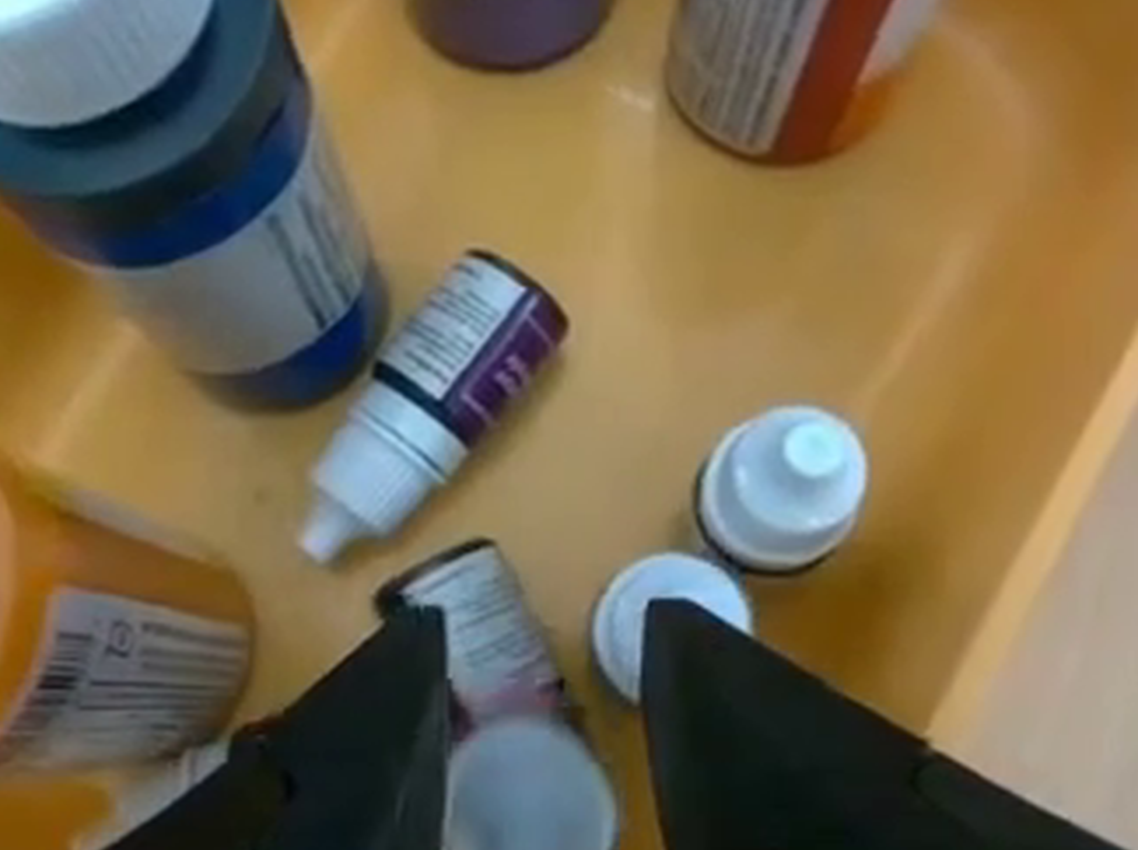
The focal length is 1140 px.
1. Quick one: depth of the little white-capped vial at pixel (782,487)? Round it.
About 12 cm.
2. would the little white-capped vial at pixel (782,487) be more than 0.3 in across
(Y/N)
Y.
